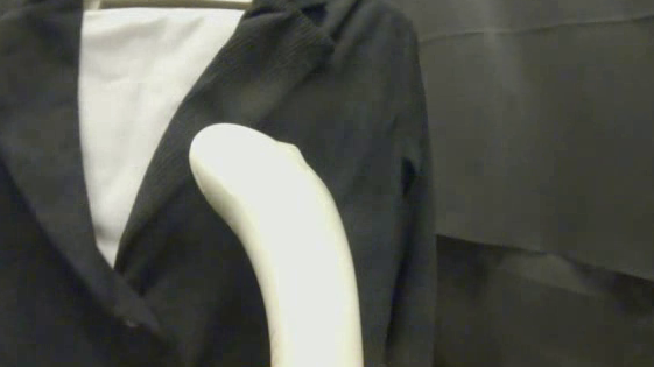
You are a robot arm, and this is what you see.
Tell me the distance from the viewpoint to the white shirt at (x=141, y=106). I need it in m. -> 0.208
I'd like to know how much farther point (x=379, y=362) is than the dark jacket at (x=60, y=269) from where the camera is. I need it in m. -> 0.071
what is distance of point (x=102, y=350) to the camera
I need it in m. -> 0.179
